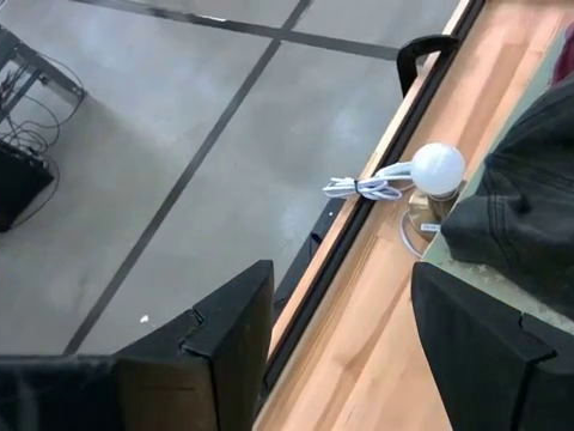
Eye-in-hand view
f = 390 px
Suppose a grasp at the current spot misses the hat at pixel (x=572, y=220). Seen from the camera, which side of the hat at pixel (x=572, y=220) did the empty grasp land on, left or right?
left
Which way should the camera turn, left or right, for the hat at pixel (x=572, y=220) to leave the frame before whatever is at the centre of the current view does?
left
